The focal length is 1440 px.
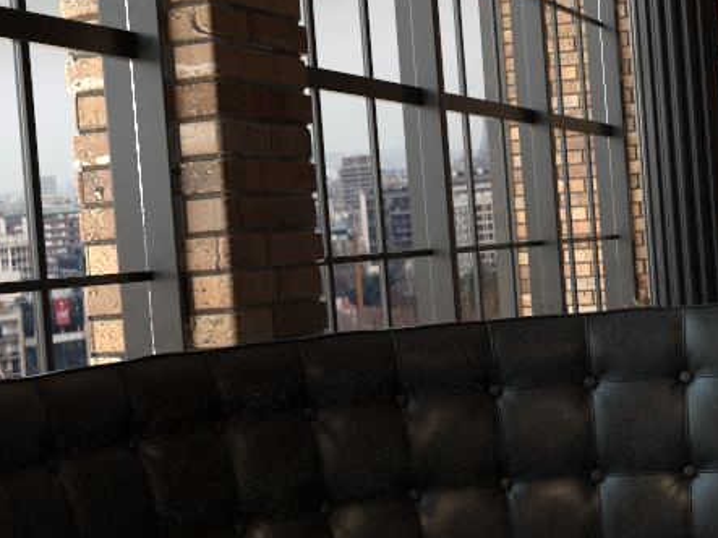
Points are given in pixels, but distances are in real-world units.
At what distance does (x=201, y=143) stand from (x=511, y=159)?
2.62 m

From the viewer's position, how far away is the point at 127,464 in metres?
2.29

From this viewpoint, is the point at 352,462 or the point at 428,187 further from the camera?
the point at 428,187

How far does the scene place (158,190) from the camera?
3.41 m

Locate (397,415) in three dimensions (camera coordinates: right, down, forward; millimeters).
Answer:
(72, 267, 2626)

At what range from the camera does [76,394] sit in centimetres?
224

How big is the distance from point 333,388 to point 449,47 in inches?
114

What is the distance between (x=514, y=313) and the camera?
5714mm

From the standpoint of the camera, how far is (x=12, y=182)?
302cm

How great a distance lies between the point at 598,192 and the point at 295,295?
360 cm

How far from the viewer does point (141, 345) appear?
3389mm

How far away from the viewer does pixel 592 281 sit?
22.1 feet

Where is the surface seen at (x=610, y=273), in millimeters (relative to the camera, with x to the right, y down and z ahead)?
(1243, 20, 7043)

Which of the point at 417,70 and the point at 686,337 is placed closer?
the point at 686,337

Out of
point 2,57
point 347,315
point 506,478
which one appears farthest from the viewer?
point 347,315

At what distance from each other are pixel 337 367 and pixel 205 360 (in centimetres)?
25

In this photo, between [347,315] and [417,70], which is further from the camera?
[417,70]

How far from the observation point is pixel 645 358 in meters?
2.64

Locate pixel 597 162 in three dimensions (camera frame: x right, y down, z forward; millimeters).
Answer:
(1164, -520, 6958)

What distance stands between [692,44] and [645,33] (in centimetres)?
11

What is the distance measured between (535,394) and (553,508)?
0.21 metres

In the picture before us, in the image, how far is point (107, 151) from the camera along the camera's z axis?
3.32 meters

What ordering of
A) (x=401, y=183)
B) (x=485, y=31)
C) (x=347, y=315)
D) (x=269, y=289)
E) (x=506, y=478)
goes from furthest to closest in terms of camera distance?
(x=485, y=31) > (x=401, y=183) > (x=347, y=315) > (x=269, y=289) > (x=506, y=478)
